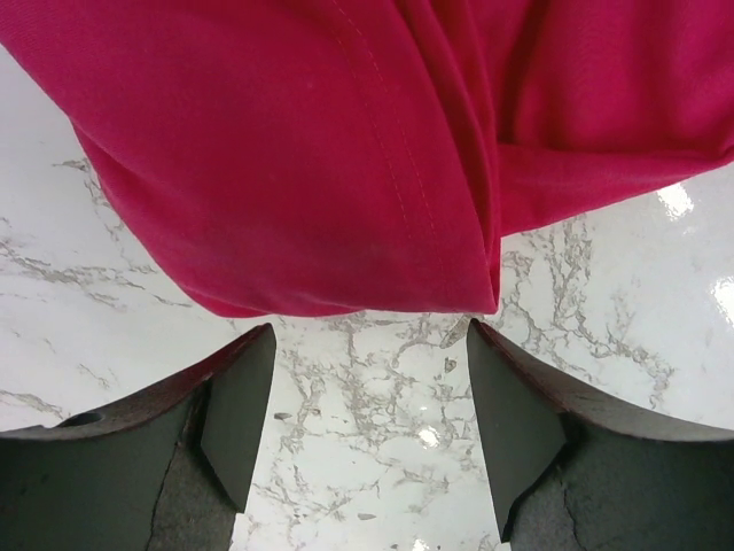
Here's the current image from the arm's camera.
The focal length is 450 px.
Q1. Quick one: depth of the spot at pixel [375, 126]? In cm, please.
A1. About 11.2 centimetres.

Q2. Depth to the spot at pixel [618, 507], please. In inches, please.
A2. About 2.4 inches.

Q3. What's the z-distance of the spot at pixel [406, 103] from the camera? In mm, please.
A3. About 112 millimetres.

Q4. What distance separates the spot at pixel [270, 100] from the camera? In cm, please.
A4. About 11.0 centimetres.

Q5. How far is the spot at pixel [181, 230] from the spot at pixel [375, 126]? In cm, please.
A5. About 6.5 centimetres.

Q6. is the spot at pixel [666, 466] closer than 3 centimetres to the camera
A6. No.

